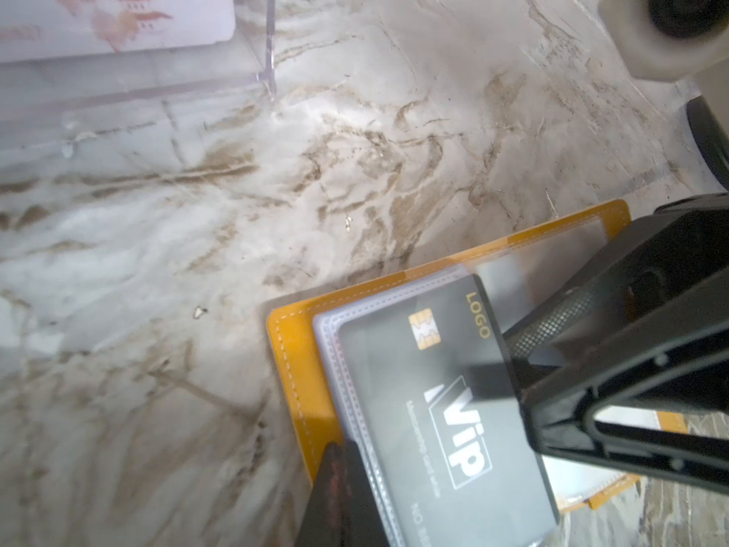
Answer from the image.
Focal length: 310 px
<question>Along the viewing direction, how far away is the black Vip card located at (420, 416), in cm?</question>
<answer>9.8 centimetres</answer>
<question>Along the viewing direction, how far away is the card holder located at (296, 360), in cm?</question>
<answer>9.6 centimetres</answer>
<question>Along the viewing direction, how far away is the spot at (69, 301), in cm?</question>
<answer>7.7 centimetres</answer>
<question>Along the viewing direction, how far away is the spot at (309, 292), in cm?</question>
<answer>11.0 centimetres</answer>
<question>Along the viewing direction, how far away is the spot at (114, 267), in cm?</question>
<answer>8.3 centimetres</answer>
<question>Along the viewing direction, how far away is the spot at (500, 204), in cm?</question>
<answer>17.7 centimetres</answer>
